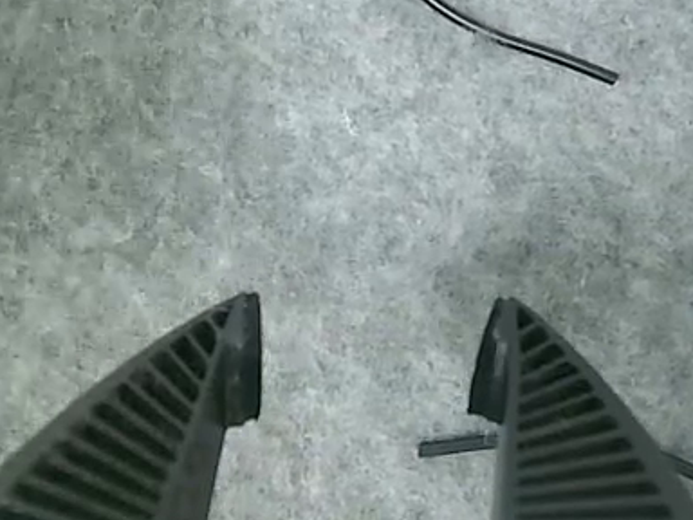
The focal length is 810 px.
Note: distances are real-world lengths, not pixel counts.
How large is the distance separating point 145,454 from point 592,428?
0.056 meters

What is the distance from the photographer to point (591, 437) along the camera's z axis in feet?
0.344

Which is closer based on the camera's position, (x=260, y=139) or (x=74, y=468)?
(x=74, y=468)

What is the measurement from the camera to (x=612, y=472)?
0.100 metres

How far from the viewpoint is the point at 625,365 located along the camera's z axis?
21.8 centimetres

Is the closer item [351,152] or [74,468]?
[74,468]

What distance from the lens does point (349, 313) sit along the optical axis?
21.6cm

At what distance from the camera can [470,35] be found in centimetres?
22.1

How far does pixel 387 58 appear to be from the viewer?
22.0cm

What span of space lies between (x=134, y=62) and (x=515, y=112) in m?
0.105

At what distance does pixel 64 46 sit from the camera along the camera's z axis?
0.217 meters

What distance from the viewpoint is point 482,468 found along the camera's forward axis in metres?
0.216

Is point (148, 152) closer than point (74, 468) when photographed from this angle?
No

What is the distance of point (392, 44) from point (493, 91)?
3.1cm

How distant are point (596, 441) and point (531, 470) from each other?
10 mm

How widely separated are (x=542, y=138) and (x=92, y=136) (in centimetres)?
12.2

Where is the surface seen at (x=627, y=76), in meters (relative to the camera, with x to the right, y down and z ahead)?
(0.077, -0.050, 0.222)

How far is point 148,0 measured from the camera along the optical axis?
0.219 m

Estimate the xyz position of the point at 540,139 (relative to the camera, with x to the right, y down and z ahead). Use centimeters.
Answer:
(5.3, -3.3, 22.0)

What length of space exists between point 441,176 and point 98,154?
93 millimetres

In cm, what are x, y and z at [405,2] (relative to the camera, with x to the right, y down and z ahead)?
(1.6, -7.1, 22.1)
